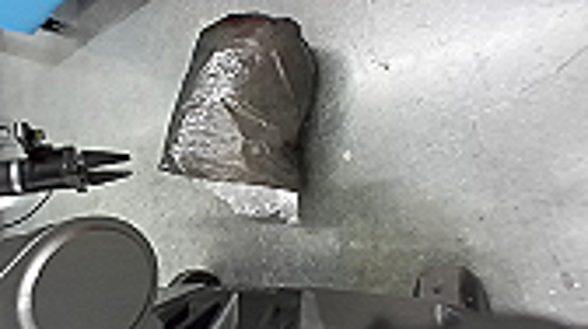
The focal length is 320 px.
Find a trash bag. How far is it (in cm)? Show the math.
Location: (243, 106)
Edge pixels: (184, 89), (309, 109)
Apparent size = √((309 - 184)² + (109 - 89)²) = 127 px
Actual size ≈ 21.7 cm
Depth = focal length × actual size / apparent size = 320 × 21.7 / 127 = 54.7 cm
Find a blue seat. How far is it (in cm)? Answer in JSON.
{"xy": [26, 15], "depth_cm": 125.2}
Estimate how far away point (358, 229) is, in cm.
58.7
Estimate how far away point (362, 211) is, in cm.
58.5
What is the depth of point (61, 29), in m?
1.466
